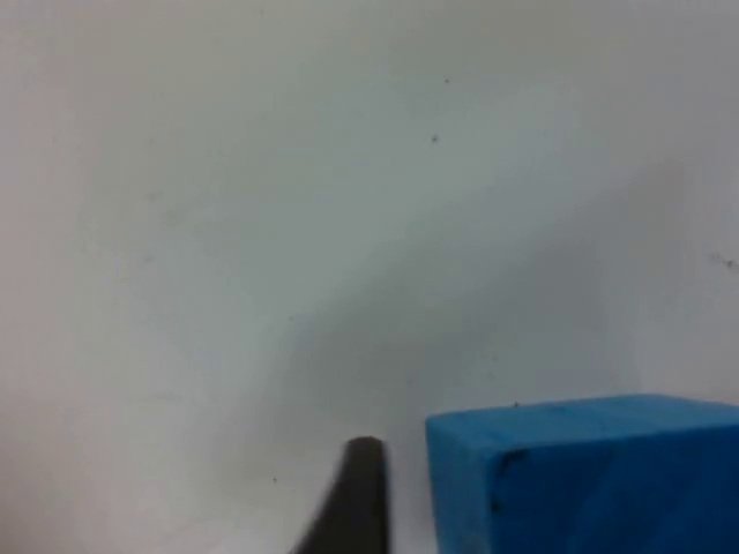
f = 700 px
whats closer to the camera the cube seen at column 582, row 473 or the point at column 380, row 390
The cube seen at column 582, row 473
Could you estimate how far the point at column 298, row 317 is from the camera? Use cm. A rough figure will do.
15 cm
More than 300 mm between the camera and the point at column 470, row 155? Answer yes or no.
No
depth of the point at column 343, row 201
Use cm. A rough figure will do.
15 cm
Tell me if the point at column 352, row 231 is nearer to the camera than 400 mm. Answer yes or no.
Yes
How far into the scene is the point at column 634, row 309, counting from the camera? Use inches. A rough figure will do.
6 in
